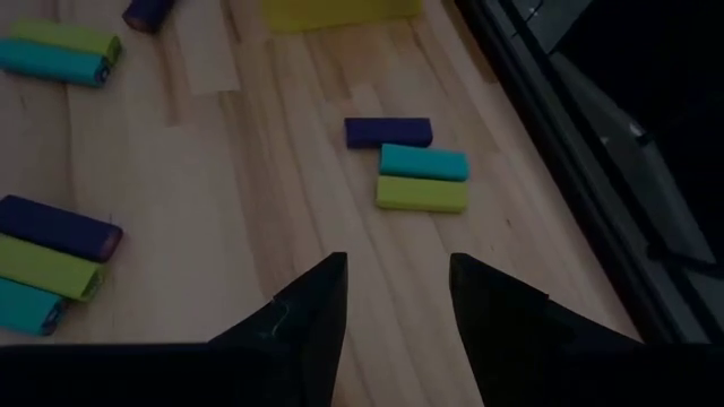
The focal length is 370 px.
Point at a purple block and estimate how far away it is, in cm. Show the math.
Pixel: (370, 131)
Edge pixels: (346, 132), (431, 132)
Span in pixels = 431 − 346 = 85 px
Actual span ≈ 7.4 cm
Distance = focal length × actual span / span in pixels = 370 × 7.4 / 85 = 32.2 cm
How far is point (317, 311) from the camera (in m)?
0.069
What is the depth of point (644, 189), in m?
1.421
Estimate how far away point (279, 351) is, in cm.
5.4
